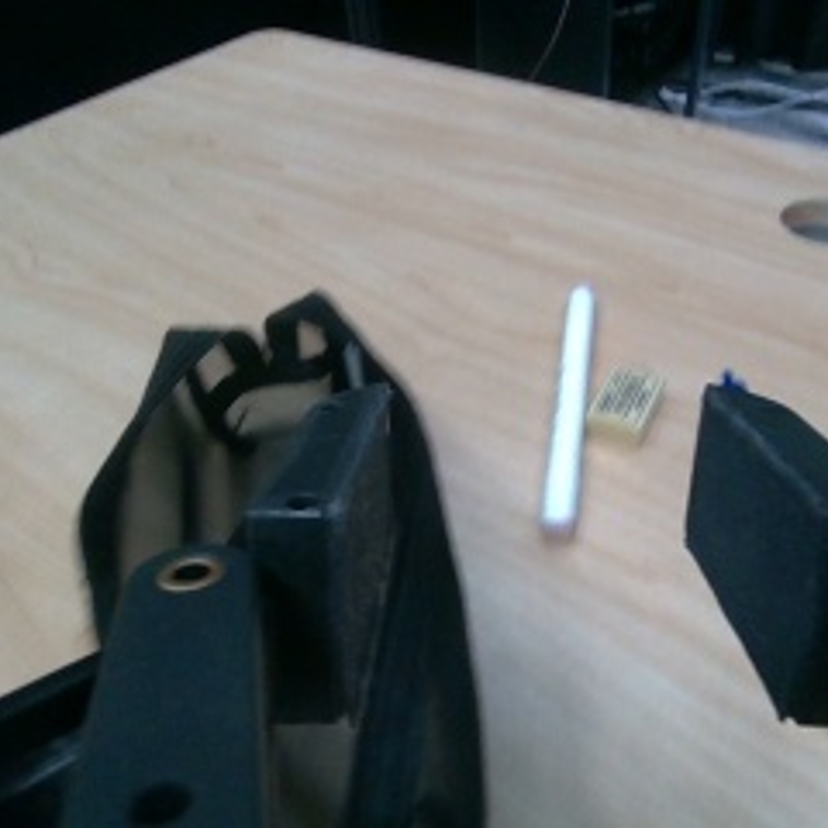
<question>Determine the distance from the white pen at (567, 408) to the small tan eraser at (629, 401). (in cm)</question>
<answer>Approximately 2.5 centimeters.</answer>
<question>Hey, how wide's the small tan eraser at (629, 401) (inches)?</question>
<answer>Approximately 1.0 inches.</answer>
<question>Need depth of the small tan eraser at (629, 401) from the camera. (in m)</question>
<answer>Approximately 0.300 meters.</answer>
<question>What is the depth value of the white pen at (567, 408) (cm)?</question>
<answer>Approximately 30.1 centimeters.</answer>
